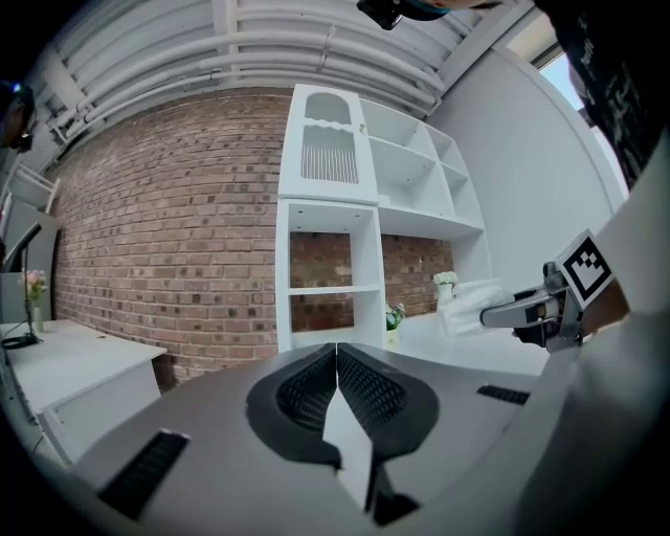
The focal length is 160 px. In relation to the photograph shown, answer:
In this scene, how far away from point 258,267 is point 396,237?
0.728 meters

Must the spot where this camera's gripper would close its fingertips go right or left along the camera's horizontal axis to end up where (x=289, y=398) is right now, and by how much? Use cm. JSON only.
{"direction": "left", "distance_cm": 2.8}

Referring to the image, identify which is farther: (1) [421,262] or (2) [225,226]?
(1) [421,262]

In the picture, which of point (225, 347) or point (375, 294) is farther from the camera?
point (225, 347)

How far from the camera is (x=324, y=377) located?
0.288 ft

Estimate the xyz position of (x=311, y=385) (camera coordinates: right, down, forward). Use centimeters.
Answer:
(-1.3, 6.6, 7.5)

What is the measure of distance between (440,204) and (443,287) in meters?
0.393

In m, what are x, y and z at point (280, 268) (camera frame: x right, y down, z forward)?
(-0.134, 0.003, 0.378)

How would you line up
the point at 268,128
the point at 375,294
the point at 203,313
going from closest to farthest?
the point at 375,294, the point at 203,313, the point at 268,128

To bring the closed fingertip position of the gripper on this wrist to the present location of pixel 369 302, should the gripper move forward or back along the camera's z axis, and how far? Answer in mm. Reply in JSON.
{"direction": "forward", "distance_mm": 392}

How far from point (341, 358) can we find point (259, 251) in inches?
26.03

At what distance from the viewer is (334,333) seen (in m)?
0.612

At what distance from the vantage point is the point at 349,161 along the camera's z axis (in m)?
0.461

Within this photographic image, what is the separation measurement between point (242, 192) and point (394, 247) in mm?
831

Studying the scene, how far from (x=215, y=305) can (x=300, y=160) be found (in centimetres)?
65.1

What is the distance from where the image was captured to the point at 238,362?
56.6 cm

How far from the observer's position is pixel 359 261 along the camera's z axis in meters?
0.576

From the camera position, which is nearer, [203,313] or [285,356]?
[285,356]

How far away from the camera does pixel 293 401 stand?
0.198 ft

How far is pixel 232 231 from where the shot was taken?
629 mm

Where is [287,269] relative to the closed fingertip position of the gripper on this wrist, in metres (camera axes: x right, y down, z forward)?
(-0.124, -0.048, 0.273)

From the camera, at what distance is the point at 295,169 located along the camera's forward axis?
1.332ft

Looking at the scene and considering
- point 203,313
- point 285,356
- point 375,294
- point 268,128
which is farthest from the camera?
point 268,128

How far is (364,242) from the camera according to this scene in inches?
20.80

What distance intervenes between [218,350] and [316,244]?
2.141ft

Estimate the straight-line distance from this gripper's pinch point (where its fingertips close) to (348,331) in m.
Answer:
0.563

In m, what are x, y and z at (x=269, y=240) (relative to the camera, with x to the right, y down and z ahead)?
(-0.288, -0.121, 0.669)
